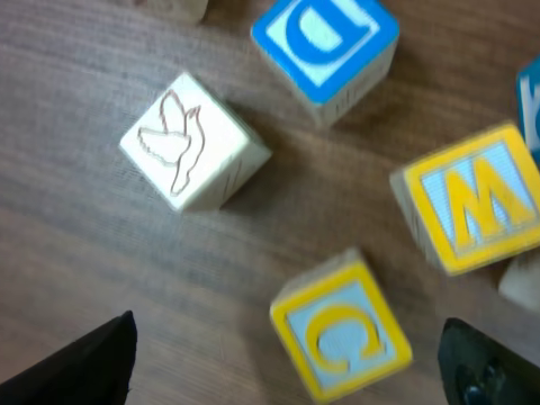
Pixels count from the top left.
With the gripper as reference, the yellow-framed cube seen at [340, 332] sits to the right.
